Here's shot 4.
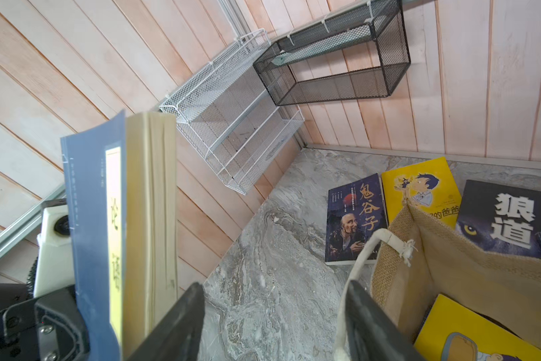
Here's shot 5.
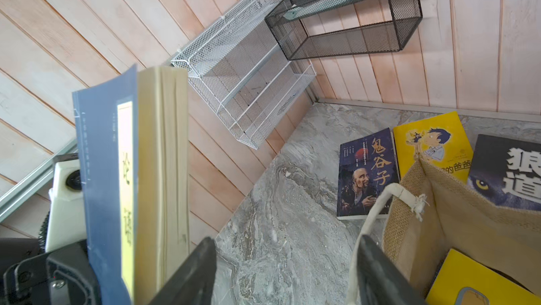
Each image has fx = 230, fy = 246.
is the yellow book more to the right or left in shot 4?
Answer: right
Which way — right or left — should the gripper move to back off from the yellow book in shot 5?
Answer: left
